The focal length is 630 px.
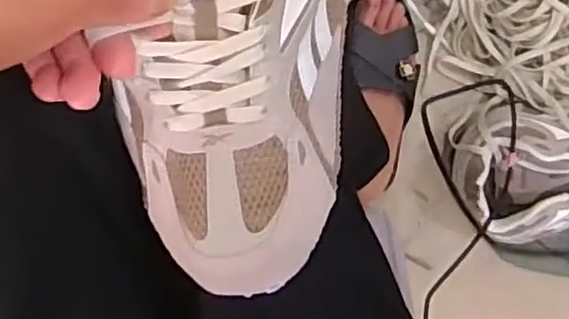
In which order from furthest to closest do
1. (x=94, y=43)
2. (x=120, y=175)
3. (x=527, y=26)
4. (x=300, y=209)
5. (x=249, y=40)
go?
(x=527, y=26), (x=120, y=175), (x=300, y=209), (x=249, y=40), (x=94, y=43)

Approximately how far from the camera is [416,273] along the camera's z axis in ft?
2.437

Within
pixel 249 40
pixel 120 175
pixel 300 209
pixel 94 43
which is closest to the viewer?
pixel 94 43

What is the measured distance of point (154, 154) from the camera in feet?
1.087

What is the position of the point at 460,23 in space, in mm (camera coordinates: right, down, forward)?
(196, -151, 674)

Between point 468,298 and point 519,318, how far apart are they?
0.238 feet

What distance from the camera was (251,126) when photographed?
313mm

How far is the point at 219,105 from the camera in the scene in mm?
310

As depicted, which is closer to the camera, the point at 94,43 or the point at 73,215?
the point at 94,43

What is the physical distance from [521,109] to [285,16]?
46.1cm

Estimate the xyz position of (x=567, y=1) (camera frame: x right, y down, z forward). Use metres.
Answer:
(0.313, -0.174, 0.658)

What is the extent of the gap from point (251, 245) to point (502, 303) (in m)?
0.542

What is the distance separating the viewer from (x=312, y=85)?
335 millimetres

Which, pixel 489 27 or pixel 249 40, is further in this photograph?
pixel 489 27

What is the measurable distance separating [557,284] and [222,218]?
1.921ft

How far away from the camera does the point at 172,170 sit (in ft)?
1.076

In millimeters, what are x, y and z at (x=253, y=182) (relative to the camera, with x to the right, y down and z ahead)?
(-14, 10, 316)

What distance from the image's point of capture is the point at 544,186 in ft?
2.282

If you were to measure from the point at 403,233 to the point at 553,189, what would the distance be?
178mm

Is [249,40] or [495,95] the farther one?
[495,95]

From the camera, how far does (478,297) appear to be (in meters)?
0.757

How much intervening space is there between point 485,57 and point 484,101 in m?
0.050

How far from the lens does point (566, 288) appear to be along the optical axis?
0.760 metres
